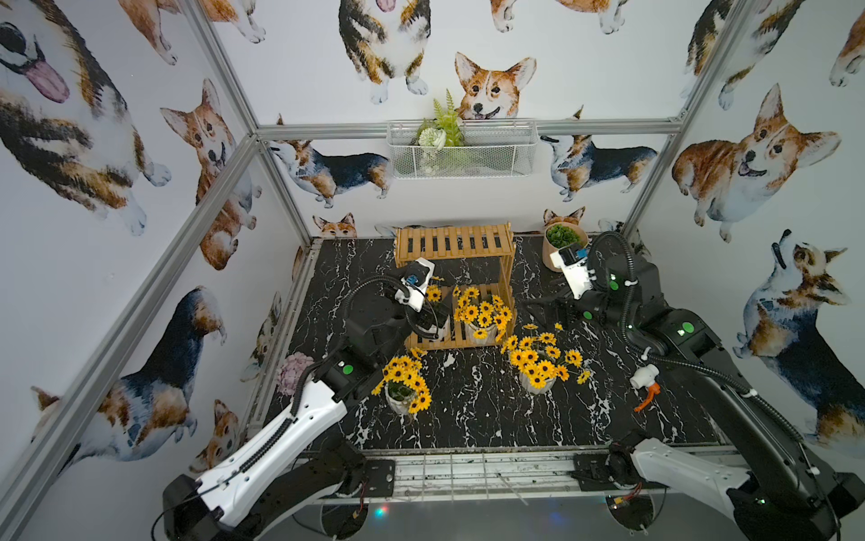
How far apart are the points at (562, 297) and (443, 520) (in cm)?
56.6
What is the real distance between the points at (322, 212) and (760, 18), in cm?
126.9
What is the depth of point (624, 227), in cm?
125.5
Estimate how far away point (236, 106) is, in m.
0.86
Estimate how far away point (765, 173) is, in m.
0.73
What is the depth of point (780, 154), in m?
0.70
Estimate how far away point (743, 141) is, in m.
0.79
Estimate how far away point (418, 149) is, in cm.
86.1
